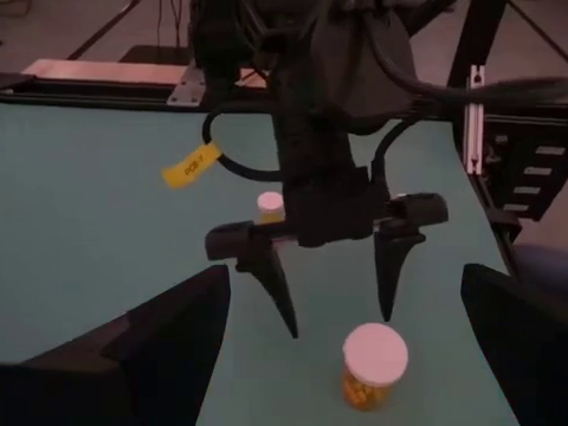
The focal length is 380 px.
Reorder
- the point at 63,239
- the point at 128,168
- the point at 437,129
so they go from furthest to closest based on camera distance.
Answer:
the point at 437,129
the point at 128,168
the point at 63,239

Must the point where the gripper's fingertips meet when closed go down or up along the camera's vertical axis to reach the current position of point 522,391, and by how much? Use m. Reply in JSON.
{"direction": "down", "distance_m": 0.018}

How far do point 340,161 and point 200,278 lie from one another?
0.165 metres

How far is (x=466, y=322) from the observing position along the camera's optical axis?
1.139ft

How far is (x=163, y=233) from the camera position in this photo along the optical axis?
435 millimetres

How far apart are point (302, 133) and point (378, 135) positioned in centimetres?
32.8

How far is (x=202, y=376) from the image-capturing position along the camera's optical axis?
0.090 metres

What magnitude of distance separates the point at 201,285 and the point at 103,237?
1.259 feet

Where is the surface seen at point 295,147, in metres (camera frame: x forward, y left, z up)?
(0.264, -0.008, 0.045)

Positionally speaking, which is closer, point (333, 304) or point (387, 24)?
point (387, 24)

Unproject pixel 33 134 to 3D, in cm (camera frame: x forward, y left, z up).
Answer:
(57.3, 35.7, 11.3)

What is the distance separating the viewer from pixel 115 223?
44.8 centimetres

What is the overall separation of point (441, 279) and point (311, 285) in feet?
0.441

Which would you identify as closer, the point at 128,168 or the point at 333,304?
the point at 333,304

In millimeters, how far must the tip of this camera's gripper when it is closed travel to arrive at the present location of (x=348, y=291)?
278

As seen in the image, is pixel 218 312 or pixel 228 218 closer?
pixel 218 312

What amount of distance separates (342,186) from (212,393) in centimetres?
20.0

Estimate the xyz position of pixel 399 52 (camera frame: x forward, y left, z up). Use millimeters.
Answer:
(206, -63, 88)

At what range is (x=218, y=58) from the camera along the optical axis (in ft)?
1.861

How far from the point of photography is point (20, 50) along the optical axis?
286.5 cm

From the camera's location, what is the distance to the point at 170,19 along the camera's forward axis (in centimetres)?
332.0

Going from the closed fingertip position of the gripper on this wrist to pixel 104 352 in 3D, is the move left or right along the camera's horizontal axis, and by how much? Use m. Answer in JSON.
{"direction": "left", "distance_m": 0.047}

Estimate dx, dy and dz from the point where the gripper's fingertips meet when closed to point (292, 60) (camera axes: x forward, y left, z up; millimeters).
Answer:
(118, 13, 109)

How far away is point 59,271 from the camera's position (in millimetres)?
402

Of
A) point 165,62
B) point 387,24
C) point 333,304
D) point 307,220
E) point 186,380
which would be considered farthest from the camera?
point 165,62

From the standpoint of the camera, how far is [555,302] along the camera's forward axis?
0.076 meters

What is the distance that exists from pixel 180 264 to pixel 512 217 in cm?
38.8
